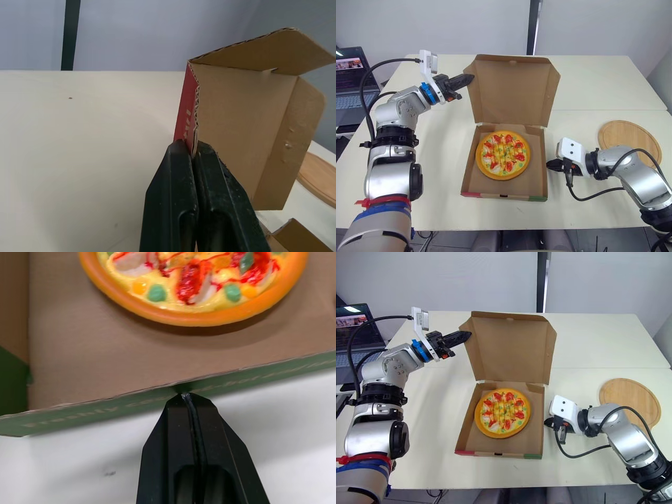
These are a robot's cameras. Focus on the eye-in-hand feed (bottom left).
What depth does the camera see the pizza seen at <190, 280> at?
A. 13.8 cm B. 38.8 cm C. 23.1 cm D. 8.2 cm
A
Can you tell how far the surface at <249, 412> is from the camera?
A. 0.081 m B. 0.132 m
B
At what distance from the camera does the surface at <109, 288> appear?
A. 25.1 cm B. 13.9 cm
B
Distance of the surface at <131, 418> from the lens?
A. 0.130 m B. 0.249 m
A
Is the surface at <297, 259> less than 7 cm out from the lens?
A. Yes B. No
B
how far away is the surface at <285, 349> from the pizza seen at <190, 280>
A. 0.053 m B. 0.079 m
B
